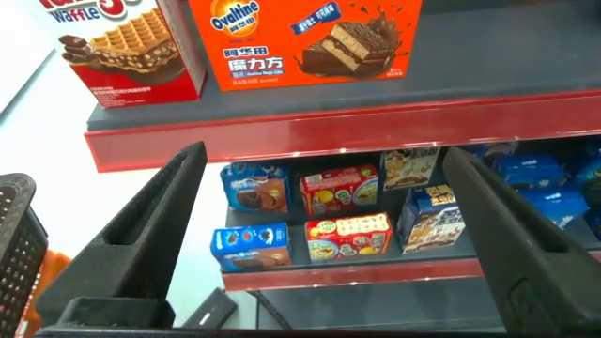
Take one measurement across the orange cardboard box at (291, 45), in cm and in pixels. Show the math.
Actual span ≈ 16.3 cm
Edges: (205, 45), (411, 45)
Apparent span = 411 - 205 = 206 px
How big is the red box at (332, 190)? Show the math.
Actual span ≈ 14.5 cm
Edges: (302, 195), (377, 184)
Apparent span = √((377 - 302)² + (195 - 184)²) = 76 px
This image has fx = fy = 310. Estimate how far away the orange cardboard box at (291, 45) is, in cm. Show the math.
Distance = focal length · actual span / apparent span = 310 · 16.3 / 206 = 24.5 cm
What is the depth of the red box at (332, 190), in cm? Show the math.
Distance = focal length · actual span / apparent span = 310 · 14.5 / 76 = 59.1 cm
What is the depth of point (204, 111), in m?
0.260
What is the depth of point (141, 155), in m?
0.271
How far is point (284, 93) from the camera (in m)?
0.266
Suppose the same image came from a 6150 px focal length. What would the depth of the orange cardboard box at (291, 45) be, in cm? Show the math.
Distance = focal length · actual span / apparent span = 6150 · 16.3 / 206 = 486.6 cm
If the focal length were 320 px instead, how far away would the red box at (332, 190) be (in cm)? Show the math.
Distance = focal length · actual span / apparent span = 320 · 14.5 / 76 = 61.1 cm
